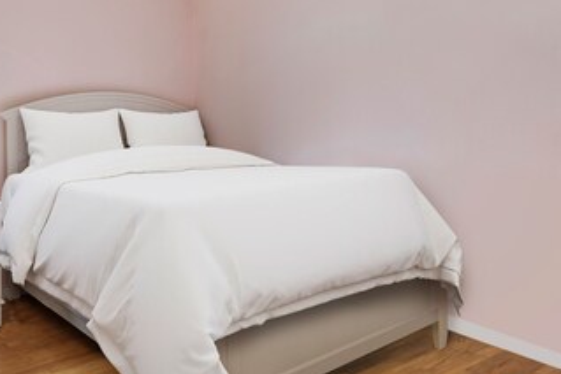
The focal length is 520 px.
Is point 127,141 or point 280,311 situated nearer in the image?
point 280,311

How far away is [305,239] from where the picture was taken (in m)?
1.88

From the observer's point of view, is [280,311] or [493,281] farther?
[493,281]

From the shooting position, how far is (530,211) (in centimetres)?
244

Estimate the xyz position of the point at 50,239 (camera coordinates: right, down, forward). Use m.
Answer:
(-1.00, 0.23, 2.14)

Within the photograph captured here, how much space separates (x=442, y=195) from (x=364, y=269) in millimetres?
826

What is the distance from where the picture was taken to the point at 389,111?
282cm

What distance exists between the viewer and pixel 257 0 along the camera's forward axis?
343 cm

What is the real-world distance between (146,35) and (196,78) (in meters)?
0.53

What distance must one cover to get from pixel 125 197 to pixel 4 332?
123cm

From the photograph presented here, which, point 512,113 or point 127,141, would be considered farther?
point 127,141

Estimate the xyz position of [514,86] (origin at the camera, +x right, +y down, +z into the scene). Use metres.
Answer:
(0.99, -0.45, 2.41)

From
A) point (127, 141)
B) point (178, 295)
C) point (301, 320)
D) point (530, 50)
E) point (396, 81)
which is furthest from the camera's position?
point (127, 141)

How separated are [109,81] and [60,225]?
1593 millimetres

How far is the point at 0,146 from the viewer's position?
2.87m

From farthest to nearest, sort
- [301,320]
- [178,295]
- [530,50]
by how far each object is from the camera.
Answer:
[530,50] > [301,320] > [178,295]

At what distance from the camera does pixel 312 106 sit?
3.19 meters

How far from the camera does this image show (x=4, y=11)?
9.18ft

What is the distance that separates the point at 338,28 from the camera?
300cm

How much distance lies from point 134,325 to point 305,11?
2.26m

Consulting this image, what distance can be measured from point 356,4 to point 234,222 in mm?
1743

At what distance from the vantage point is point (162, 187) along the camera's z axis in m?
2.01

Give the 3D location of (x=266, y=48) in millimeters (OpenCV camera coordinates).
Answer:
(-108, -936, 3410)
